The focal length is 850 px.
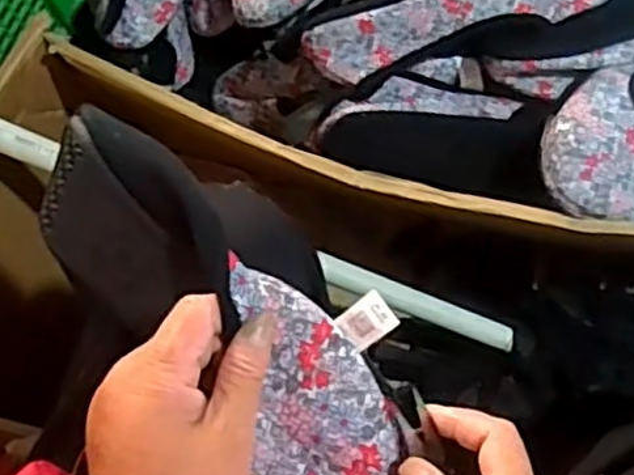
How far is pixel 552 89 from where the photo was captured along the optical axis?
2.211 ft

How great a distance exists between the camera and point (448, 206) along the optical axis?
658 mm

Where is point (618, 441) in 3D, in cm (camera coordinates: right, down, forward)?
(18.7, 12.6, 52.0)

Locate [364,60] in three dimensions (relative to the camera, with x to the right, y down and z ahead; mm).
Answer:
(39, -144, 680)

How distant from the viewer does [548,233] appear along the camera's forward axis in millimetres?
659

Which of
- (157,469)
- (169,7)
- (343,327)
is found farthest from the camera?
(169,7)

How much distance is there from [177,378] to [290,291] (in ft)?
0.240

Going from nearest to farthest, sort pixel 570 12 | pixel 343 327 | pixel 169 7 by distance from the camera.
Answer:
1. pixel 343 327
2. pixel 570 12
3. pixel 169 7

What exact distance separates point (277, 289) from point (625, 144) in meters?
0.354

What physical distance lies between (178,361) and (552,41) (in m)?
0.441

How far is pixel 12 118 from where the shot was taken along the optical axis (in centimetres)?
70.9

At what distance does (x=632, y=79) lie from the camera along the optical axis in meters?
0.654

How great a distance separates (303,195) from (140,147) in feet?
1.715

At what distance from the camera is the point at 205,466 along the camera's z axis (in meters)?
0.368

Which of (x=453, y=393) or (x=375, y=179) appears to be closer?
(x=375, y=179)

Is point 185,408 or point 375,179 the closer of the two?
point 185,408

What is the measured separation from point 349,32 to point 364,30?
13 millimetres

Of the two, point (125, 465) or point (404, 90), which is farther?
point (404, 90)

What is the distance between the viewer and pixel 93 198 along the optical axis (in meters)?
0.421

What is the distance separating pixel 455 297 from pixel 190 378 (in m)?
0.591

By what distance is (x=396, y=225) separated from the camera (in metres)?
0.935

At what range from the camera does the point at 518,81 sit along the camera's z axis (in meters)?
0.678

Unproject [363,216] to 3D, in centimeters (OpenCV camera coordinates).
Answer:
(5.2, -2.4, 93.7)
